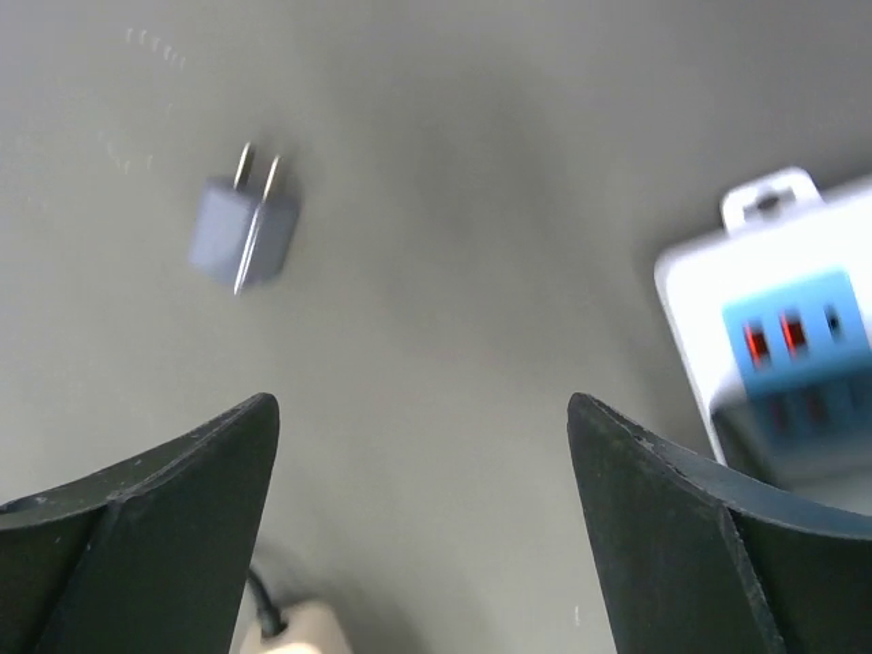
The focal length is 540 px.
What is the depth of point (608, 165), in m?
0.184
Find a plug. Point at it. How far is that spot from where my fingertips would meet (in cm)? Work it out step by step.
Where the fingertips would meet: pixel (422, 404), depth: about 14.9 cm
Plug: pixel (243, 230), depth: about 19.2 cm
Forward = object depth - fingertip depth = 19.2 - 14.9 = 4.3 cm
Right of the fingertips: about -6.6 cm
Down from the fingertips: about -5.6 cm
Total distance = sqrt(forward^2 + right^2 + down^2) = sqrt(4.3^2 + (-6.6)^2 + (-5.6)^2) = 9.7 cm
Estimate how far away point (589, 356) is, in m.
0.202
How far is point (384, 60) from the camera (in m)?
0.192
